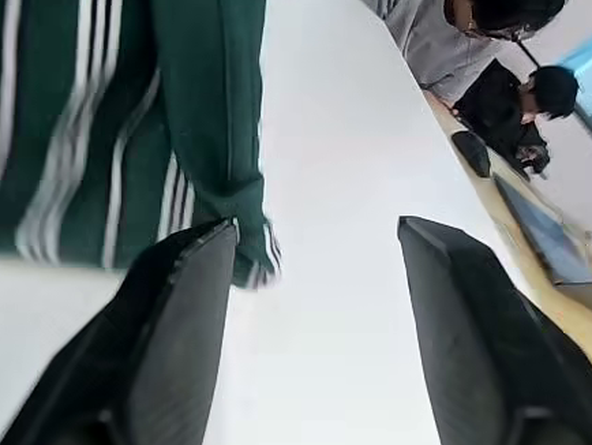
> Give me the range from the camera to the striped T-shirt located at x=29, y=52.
~4.6 in
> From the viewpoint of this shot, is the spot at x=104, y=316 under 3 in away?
yes
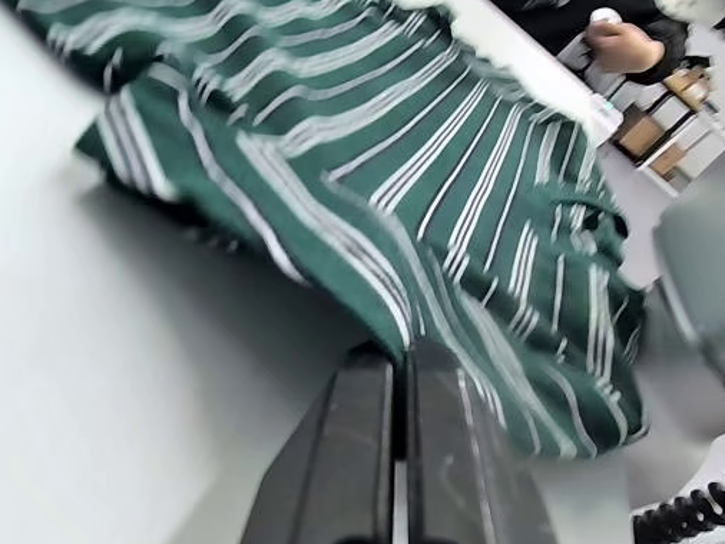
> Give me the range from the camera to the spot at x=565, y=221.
~10.6 in
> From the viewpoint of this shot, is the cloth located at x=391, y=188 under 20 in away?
yes
